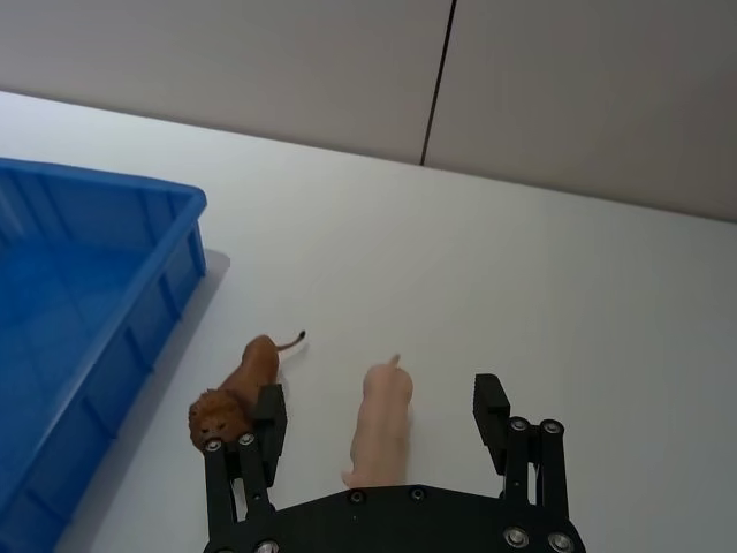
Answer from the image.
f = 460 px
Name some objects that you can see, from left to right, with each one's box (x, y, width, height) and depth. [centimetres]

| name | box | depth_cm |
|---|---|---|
| blue plastic bin | [0, 159, 206, 394] | 35.7 |
| brown toy lion | [189, 331, 117, 119] | 21.6 |
| pink toy pig | [342, 355, 71, 133] | 23.2 |

